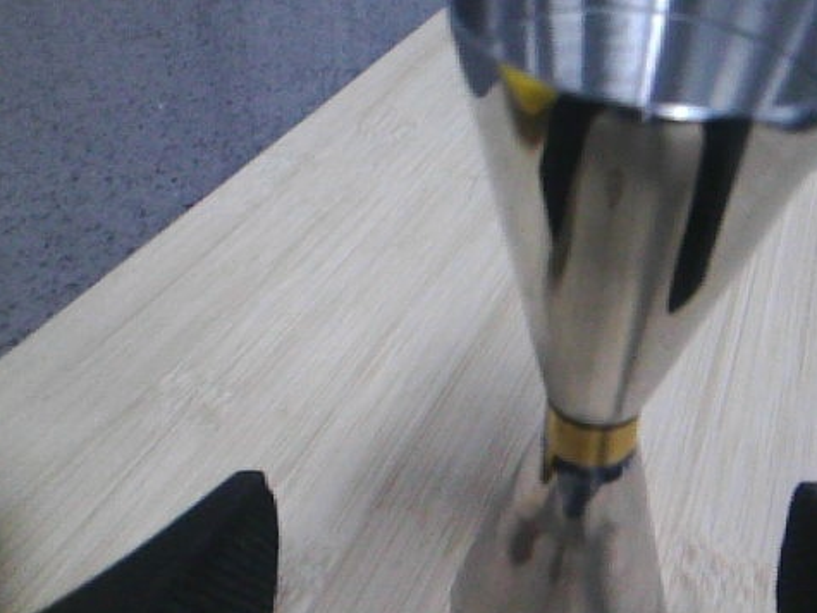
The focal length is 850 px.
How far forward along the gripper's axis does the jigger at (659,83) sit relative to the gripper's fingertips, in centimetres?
Something like 1.7 centimetres.
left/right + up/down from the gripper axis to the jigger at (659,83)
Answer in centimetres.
The gripper should go 1.7 centimetres right and 5.8 centimetres up.
